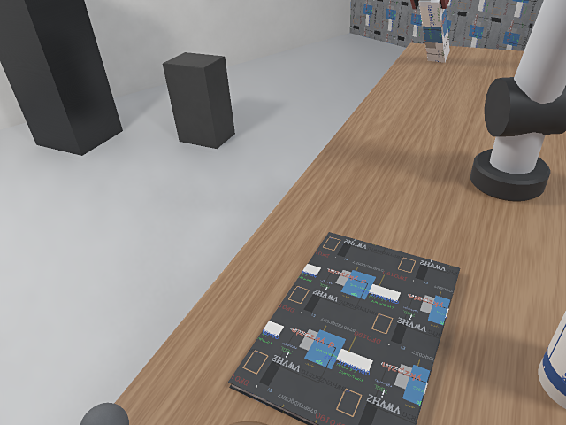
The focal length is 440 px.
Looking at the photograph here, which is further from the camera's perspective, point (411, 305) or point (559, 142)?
point (559, 142)

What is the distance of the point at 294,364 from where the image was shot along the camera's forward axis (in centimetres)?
42.4

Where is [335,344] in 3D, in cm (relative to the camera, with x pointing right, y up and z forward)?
(5.3, -13.2, 44.0)

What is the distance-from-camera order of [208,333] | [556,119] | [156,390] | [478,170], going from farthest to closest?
1. [478,170]
2. [556,119]
3. [208,333]
4. [156,390]

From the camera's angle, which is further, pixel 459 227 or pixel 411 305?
pixel 459 227

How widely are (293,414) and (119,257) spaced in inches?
68.15

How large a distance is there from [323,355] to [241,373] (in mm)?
81

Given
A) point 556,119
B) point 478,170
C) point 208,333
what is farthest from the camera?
point 478,170

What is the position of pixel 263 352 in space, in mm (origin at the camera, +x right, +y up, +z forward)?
(-20, -139, 437)

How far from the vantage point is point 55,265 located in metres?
1.939

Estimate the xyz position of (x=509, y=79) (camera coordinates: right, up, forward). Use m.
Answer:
(0.297, 0.174, 0.574)

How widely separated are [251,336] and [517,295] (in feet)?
0.982

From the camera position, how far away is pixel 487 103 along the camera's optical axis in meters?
0.622

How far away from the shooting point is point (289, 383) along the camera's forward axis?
40.8cm

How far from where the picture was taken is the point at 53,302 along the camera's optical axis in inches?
69.27

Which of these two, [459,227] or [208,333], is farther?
[459,227]

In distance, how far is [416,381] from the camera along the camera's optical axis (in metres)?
0.403

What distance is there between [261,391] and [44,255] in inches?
75.47

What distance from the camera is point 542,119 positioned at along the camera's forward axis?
564mm

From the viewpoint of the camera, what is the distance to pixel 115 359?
1527 mm

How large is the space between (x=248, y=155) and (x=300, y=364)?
2.284m

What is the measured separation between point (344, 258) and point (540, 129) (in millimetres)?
312

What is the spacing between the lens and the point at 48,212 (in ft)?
7.447
